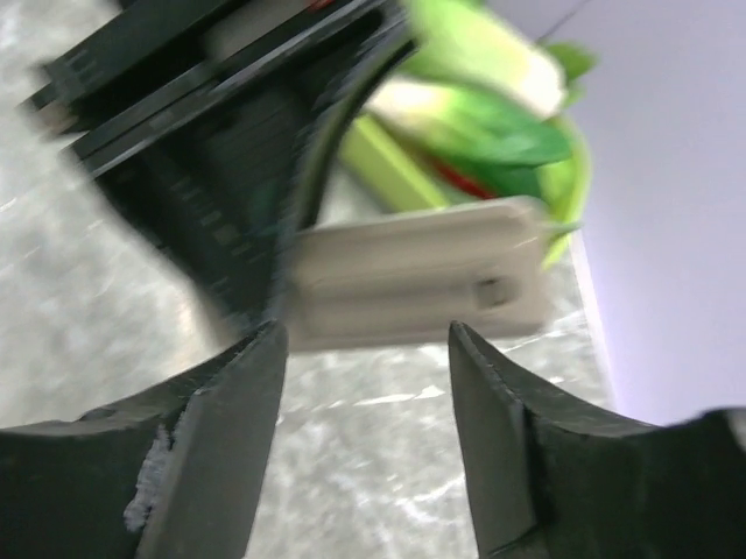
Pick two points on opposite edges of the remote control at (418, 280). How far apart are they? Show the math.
Real size ≈ 4.4 cm
Endpoints: (413, 213), (423, 342)
Size in pixels = √((423 − 413)² + (342 − 213)²) = 129 px
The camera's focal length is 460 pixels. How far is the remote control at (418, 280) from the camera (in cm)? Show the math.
Distance from the camera = focal length × real size ÷ size in pixels = 460 × 4.4 ÷ 129 = 15.7 cm
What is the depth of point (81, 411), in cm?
31.0
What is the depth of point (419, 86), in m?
0.413
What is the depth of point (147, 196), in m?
0.140
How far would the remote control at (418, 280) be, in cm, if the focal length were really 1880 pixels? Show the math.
Distance from the camera = focal length × real size ÷ size in pixels = 1880 × 4.4 ÷ 129 = 64.1 cm
